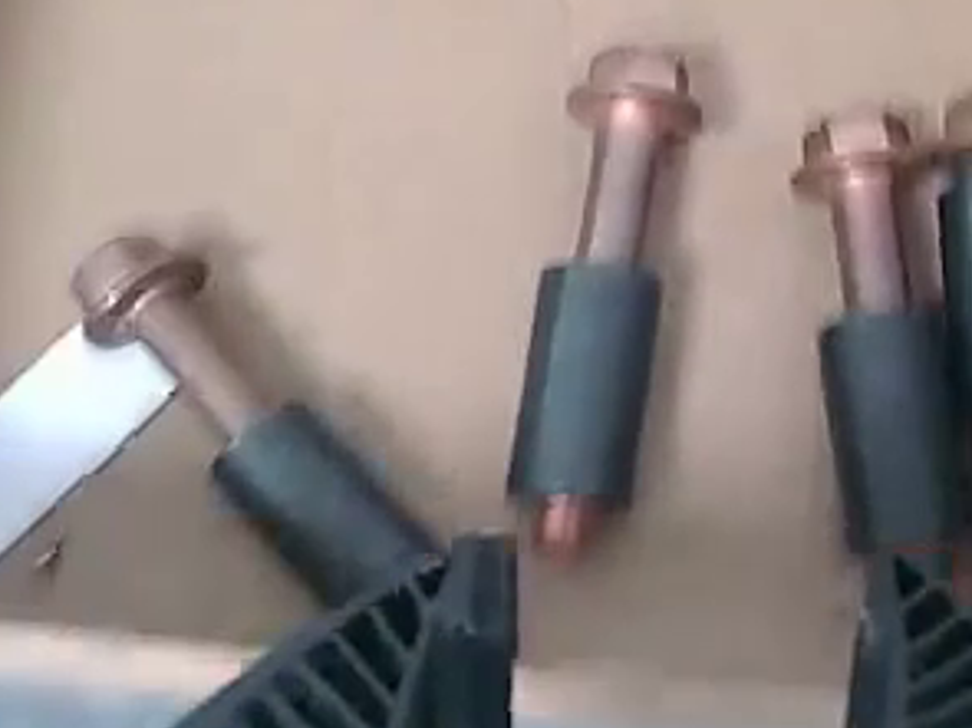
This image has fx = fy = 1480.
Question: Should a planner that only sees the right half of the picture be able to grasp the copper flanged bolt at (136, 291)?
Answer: No.

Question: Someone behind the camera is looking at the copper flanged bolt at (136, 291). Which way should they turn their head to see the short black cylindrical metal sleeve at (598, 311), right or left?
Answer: Right.

